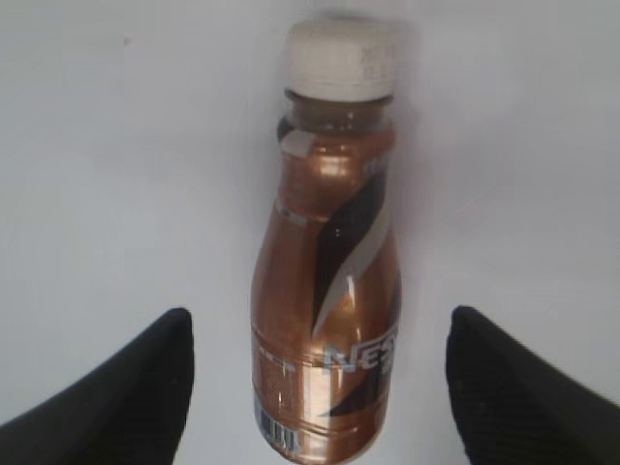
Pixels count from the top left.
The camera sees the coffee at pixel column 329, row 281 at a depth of 15.3 cm.
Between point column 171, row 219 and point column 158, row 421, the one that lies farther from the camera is point column 171, row 219.
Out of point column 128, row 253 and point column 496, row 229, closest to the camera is point column 496, row 229.
